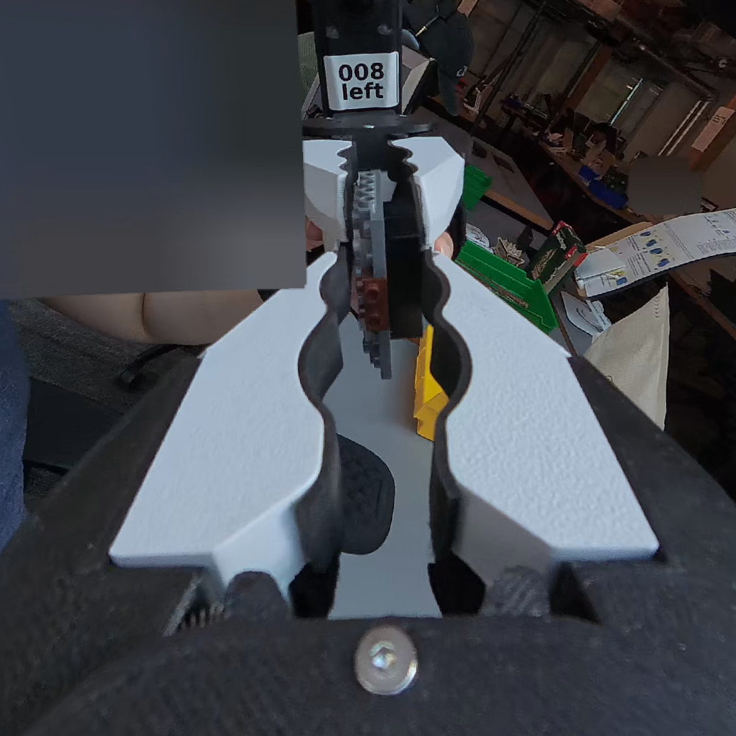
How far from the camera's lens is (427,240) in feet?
0.488

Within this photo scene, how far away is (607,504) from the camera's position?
0.231 feet

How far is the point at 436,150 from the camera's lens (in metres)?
0.208

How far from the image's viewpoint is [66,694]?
0.191 feet

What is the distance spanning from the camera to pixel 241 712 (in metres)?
0.052

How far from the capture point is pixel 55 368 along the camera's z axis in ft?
4.734

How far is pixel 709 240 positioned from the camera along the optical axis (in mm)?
1123

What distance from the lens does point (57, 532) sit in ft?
0.236

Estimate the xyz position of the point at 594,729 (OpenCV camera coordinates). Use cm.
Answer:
(2.0, 3.1, 5.0)

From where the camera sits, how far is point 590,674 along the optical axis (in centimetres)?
5.3

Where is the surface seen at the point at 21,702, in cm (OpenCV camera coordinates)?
(-3.3, 3.1, 5.8)

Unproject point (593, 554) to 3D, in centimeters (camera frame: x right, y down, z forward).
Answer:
(2.8, 2.2, 6.6)
